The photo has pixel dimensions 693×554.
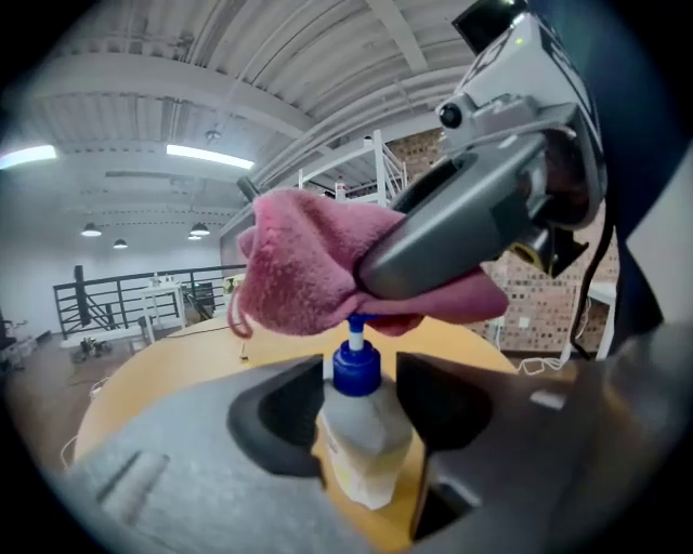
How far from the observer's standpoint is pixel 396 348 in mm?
366

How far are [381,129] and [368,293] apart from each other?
2349 mm

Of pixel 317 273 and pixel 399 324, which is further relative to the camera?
pixel 399 324

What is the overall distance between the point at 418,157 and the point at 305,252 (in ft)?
6.25

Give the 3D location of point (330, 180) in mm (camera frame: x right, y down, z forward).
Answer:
(-248, -1020, 1595)

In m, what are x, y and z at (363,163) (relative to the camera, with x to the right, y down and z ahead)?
(0.083, -0.983, 1.275)

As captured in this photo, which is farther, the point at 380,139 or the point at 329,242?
the point at 380,139

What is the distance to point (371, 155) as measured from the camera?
1.14 m

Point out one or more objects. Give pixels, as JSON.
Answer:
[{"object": "soap dispenser", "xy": [357, 445]}]

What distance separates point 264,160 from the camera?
232.3cm

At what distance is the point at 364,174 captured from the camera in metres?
1.51

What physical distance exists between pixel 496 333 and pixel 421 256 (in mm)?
1686

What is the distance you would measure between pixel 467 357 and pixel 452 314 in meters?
0.33

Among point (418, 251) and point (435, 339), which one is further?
point (435, 339)

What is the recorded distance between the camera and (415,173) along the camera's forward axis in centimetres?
143.3

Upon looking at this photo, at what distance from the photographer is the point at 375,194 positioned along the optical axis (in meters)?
1.08

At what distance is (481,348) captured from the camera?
0.31 meters

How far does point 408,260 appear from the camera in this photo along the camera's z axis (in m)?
0.07
